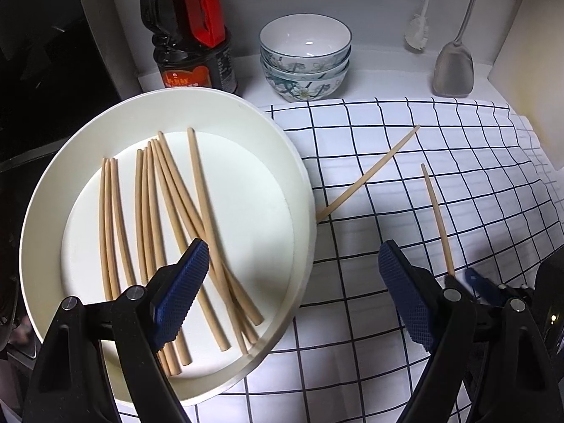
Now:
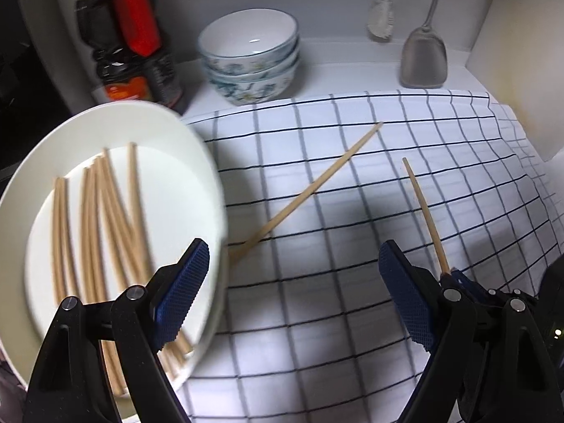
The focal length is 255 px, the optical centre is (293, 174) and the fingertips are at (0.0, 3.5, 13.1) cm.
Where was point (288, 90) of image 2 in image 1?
[336, 91]
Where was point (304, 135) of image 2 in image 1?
[354, 132]
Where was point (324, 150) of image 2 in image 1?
[371, 147]
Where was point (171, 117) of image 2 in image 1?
[245, 105]
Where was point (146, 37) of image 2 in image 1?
[213, 29]
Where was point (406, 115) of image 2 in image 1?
[439, 120]
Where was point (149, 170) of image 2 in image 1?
[212, 155]
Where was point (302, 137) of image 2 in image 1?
[352, 134]
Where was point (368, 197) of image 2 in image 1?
[410, 189]
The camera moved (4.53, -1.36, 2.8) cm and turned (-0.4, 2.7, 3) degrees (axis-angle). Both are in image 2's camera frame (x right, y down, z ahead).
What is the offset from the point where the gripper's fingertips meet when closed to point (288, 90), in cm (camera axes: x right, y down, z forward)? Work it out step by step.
Same point in image 1: (336, 91)
Lens distortion: too large to triangulate
Estimated depth: about 34.0 cm
Right of the camera: about -0.8 cm
Down from the camera: about -11.6 cm
From the fingertips = (right, down, depth) - fingertips = (-0.8, -11.6, 34.0) - (0.0, 3.5, 13.1) = (-0.8, -15.1, 20.9) cm
Would the fingertips close on that exact spot? no
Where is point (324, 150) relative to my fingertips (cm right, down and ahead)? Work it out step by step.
Same point in image 1: (371, 147)
Lens distortion: too large to triangulate
Estimated depth: about 27.3 cm
Right of the camera = (x - centre x) * depth / focal length = (324 - 293) * 27.3 / 255 = 3.3 cm
Down from the camera = (y - centre y) * depth / focal length = (150 - 174) * 27.3 / 255 = -2.6 cm
From the fingertips = (right, down, depth) - fingertips = (3.3, -2.6, 27.3) - (0.0, 3.5, 13.1) = (3.3, -6.1, 14.2) cm
Would the fingertips close on that exact spot? no
